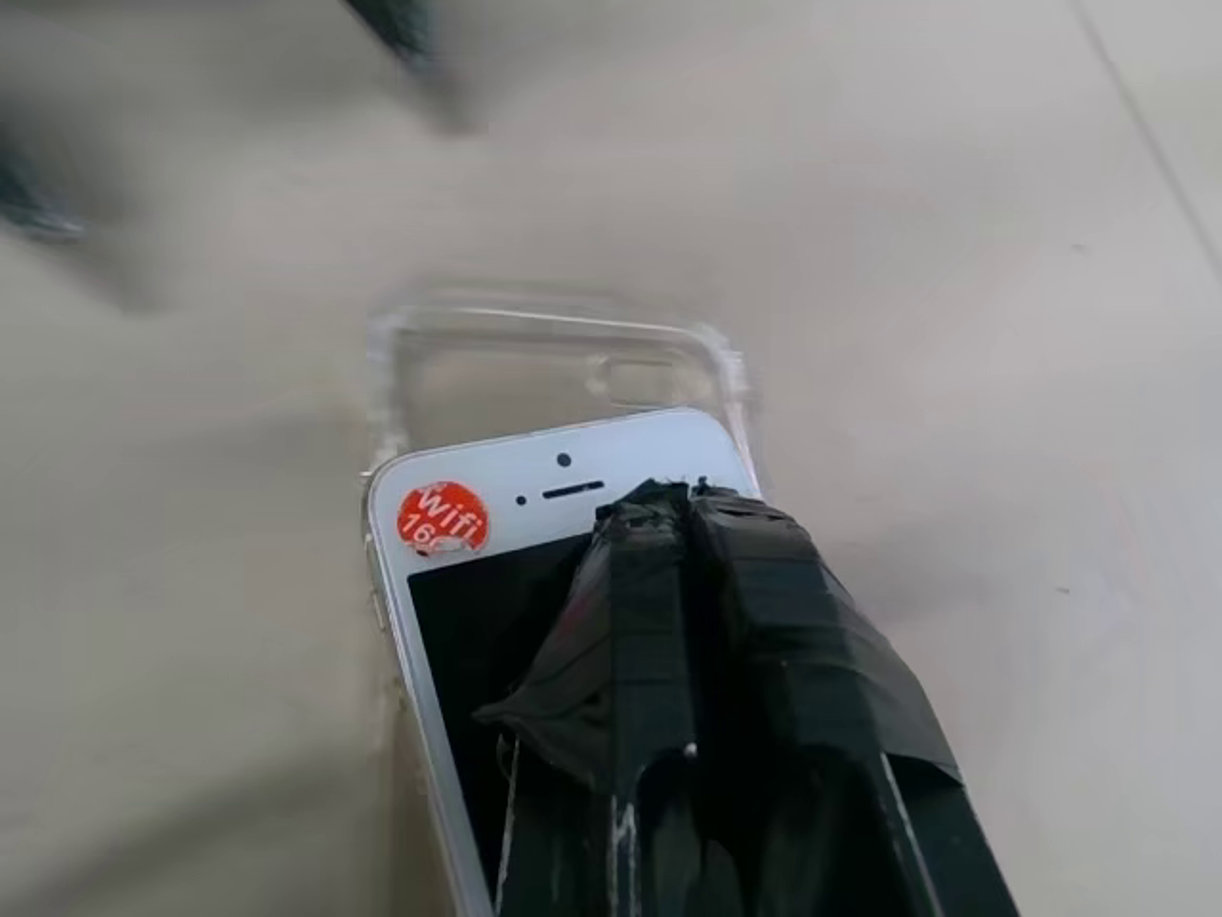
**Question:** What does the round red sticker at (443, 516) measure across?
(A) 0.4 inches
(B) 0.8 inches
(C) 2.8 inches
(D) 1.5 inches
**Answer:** (A)

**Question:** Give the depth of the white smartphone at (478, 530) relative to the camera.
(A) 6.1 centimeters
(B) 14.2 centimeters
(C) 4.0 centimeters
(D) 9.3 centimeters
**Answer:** (D)

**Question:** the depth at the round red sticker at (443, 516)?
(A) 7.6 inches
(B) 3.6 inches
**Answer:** (B)

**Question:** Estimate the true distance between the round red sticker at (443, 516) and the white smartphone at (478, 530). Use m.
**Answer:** 0.004 meters.

